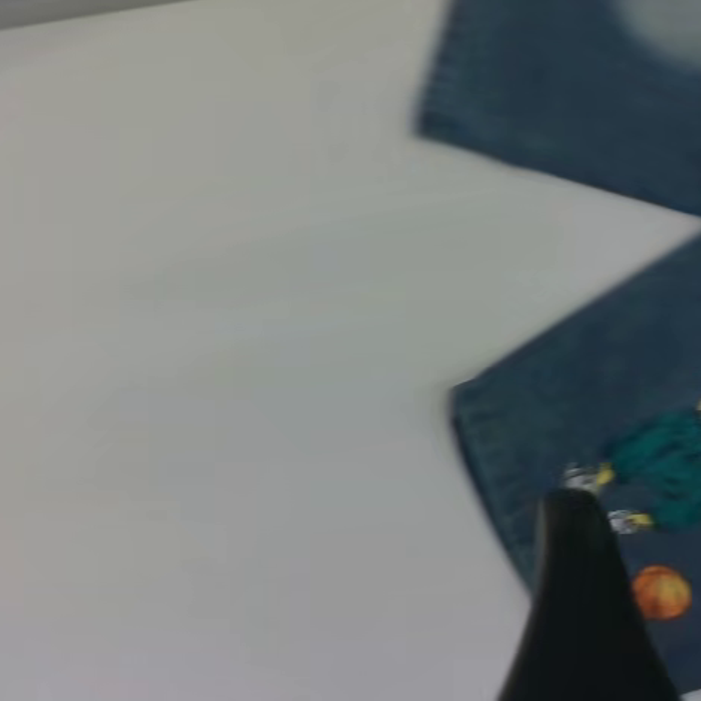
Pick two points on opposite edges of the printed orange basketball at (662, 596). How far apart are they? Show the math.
Physical size ≈ 2.7 cm
Endpoints: (662, 566), (662, 619)
Size in pixels = 619 − 566 = 53 px
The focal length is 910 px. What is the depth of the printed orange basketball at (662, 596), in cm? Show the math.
Distance = focal length × physical size ÷ size in pixels = 910 × 2.7 ÷ 53 = 46.4 cm
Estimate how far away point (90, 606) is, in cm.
49.1
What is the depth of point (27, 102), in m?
0.635
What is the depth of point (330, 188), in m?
0.593
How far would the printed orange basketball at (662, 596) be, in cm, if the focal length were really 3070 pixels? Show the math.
Distance = focal length × physical size ÷ size in pixels = 3070 × 2.7 ÷ 53 = 156.4 cm
